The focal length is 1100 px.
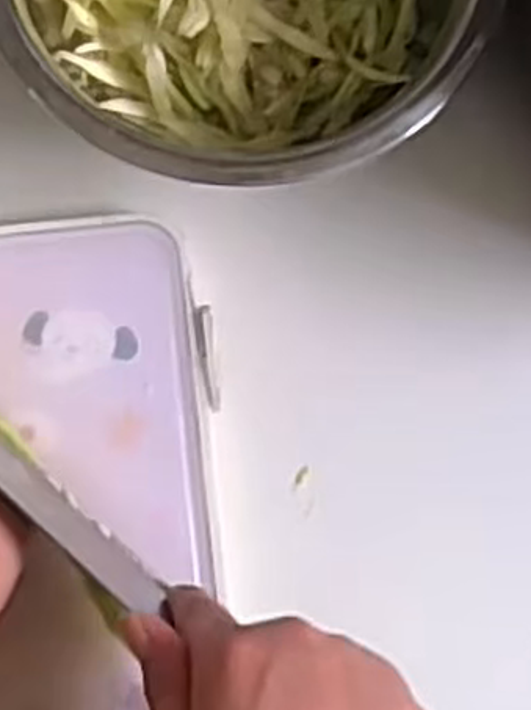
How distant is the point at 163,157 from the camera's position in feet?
1.660

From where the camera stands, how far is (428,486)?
0.626 m

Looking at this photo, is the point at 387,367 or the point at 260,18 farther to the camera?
the point at 387,367

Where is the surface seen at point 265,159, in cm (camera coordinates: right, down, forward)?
(0.0, -9.2, 51.0)

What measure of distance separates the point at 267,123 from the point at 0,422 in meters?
0.209

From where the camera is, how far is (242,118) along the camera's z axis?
0.579 meters

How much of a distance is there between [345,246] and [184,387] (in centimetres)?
12.5

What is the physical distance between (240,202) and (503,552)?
0.233 metres

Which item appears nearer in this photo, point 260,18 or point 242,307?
point 260,18

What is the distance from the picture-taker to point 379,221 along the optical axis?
0.618 m

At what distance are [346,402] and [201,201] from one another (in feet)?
0.452

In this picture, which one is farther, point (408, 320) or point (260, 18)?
point (408, 320)

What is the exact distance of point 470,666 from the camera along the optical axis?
615mm

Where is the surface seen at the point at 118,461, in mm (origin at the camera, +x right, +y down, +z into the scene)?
(-76, 54, 571)

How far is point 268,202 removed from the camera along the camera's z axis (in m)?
0.611

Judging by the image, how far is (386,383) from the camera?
0.628 meters

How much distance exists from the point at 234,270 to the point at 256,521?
0.454ft

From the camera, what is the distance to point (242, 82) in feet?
1.872

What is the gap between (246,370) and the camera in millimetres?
624

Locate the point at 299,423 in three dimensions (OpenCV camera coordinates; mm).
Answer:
(18, 37, 628)
